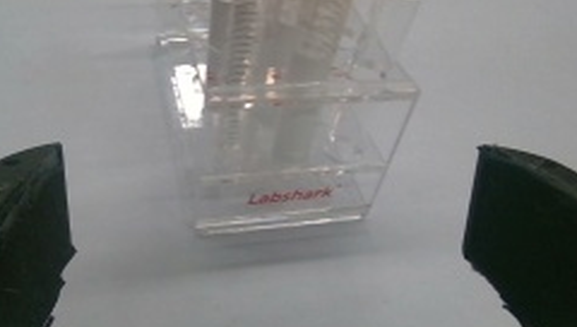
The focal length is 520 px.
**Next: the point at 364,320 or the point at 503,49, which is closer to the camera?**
The point at 364,320

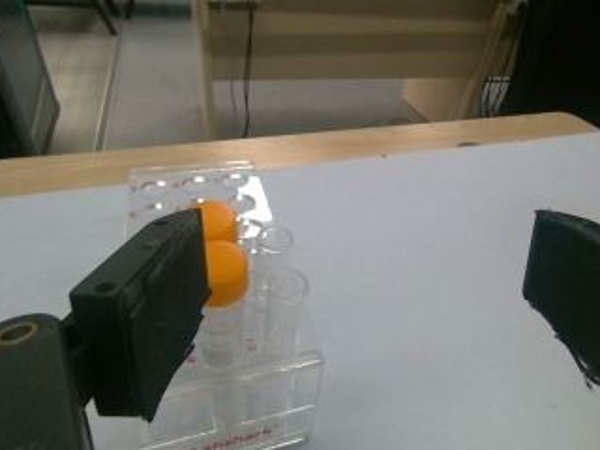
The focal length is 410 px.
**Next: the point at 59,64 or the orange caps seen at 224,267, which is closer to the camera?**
The orange caps seen at 224,267

